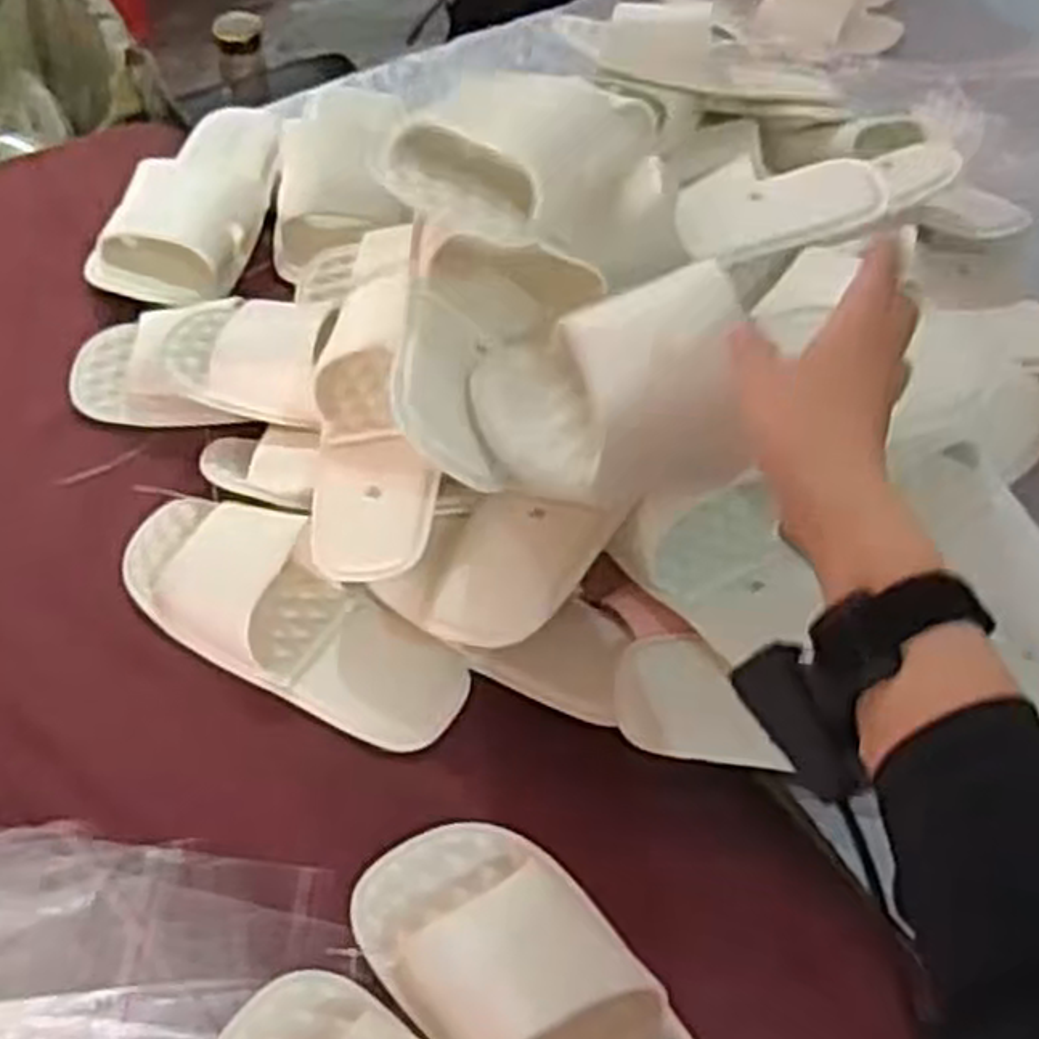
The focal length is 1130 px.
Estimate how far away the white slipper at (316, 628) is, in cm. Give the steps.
Edge pixels: (135, 532), (466, 704)
True span parallel to the image plane: about 23.0 cm
Apparent span = sqrt((466 - 135)^2 + (704 - 532)^2) = 373 px
Depth = focal length * true span / apparent span = 1130 * 23.0 / 373 = 69.7 cm
